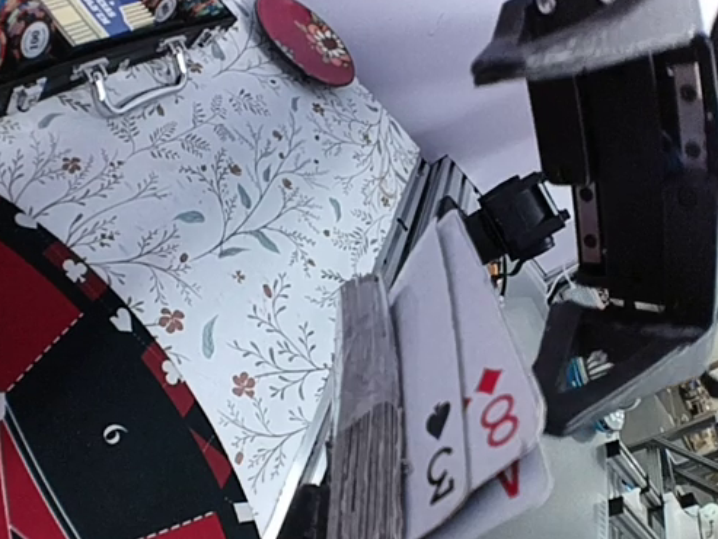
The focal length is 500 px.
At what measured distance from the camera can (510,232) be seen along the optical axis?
503 mm

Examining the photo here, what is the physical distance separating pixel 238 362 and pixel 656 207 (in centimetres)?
26.3

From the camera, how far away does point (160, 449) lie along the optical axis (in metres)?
0.250

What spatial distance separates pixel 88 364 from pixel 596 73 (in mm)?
273

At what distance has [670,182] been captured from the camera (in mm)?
136

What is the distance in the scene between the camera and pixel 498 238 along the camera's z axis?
526 mm

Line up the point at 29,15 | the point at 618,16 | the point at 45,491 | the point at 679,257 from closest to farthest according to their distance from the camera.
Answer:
the point at 618,16 < the point at 679,257 < the point at 45,491 < the point at 29,15

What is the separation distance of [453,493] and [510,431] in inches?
0.50

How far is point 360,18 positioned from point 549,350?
628mm

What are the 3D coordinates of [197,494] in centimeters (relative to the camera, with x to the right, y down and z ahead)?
(-9.1, 12.7, 25.1)

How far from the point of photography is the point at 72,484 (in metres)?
0.204

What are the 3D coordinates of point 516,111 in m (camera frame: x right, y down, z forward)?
(0.232, -0.232, 0.682)

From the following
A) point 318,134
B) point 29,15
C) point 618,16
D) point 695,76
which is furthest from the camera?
point 318,134

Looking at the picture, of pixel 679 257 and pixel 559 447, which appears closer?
pixel 679 257

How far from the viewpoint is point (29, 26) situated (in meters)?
0.253

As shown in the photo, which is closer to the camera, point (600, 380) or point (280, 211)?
point (600, 380)

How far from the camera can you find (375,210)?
1.726 ft

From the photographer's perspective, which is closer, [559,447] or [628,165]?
[628,165]

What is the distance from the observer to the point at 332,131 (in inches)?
21.15

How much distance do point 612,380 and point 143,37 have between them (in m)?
0.378

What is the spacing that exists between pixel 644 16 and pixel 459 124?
0.638 m

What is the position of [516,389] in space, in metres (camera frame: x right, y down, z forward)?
(0.024, 0.019, 0.073)

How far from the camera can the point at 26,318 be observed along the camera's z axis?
0.733 feet
